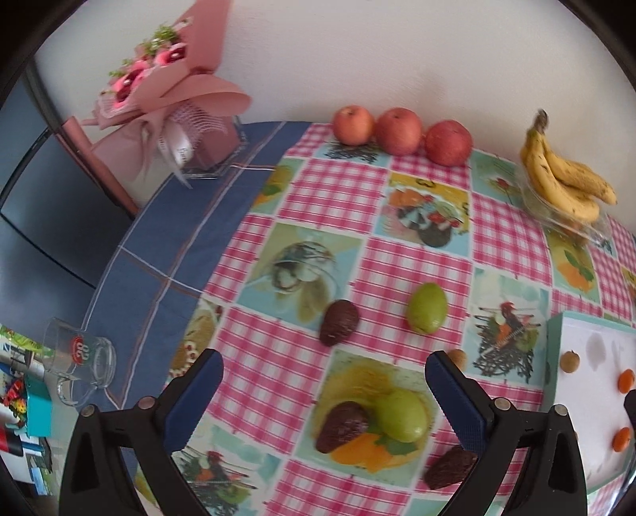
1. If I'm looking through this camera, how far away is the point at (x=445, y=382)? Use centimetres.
The point at (x=445, y=382) lies at roughly 8.5 centimetres from the camera.
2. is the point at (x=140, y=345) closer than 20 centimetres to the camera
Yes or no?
no
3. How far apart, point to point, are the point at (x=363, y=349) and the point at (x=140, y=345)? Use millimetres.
Measured point to point, the point at (x=363, y=349) and the point at (x=140, y=345) are 290 millimetres apart.
